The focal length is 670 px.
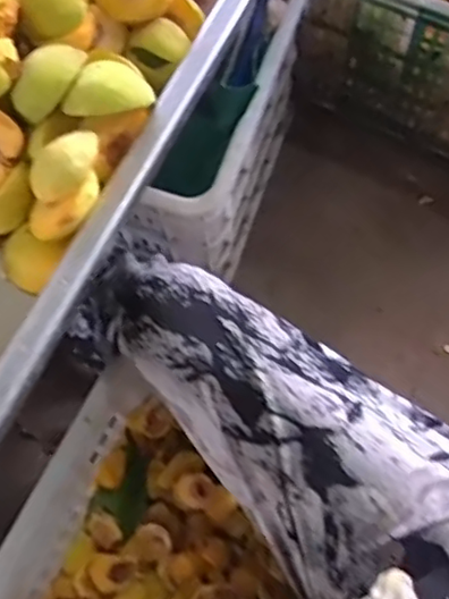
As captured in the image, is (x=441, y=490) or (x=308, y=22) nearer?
(x=441, y=490)

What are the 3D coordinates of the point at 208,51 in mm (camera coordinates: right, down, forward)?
(-13, -194, 505)

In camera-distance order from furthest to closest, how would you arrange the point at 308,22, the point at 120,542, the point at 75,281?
1. the point at 308,22
2. the point at 120,542
3. the point at 75,281

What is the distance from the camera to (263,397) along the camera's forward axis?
0.460 meters

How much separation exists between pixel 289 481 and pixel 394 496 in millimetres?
67

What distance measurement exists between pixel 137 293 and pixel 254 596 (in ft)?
0.978

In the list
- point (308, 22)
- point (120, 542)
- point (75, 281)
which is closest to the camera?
point (75, 281)

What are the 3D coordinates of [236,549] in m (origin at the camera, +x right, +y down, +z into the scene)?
(0.012, 0.217, 0.646)

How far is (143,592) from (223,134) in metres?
0.426

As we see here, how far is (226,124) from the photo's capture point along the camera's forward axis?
0.667 meters

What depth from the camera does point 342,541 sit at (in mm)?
462

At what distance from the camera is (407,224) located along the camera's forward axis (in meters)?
0.931

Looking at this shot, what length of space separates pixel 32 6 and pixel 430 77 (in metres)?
0.575

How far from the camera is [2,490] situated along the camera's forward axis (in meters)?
0.796

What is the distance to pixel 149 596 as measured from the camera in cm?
64.0

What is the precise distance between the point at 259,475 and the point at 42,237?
21.8 cm

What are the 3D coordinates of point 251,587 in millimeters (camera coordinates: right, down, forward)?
(24, 238, 619)

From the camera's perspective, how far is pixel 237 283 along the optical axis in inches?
35.86

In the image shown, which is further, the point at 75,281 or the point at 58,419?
the point at 58,419

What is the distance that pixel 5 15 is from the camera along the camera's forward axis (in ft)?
1.464

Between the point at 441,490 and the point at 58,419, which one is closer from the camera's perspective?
the point at 441,490

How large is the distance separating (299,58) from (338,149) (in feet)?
0.471

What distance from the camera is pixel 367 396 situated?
1.586 feet
